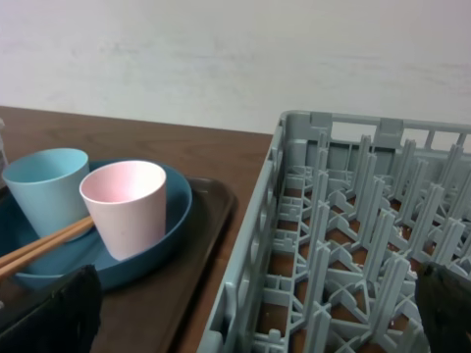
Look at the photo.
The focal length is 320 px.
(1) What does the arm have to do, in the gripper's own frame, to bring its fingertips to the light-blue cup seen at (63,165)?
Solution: Left by 0.204 meters, down by 0.060 meters and forward by 0.241 meters.
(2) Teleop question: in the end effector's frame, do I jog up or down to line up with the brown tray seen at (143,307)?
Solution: Down.
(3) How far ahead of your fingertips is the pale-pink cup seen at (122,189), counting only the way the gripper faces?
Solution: 0.215 meters.
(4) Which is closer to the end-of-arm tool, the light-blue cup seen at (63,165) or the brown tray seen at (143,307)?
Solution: The brown tray.
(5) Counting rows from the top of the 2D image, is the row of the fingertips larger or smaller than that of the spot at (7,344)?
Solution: Smaller.
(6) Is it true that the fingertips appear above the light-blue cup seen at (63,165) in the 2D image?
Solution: No.
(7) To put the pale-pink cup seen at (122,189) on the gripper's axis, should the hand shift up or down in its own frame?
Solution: Down.
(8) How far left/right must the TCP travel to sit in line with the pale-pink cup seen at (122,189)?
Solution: Left by 0.133 meters.
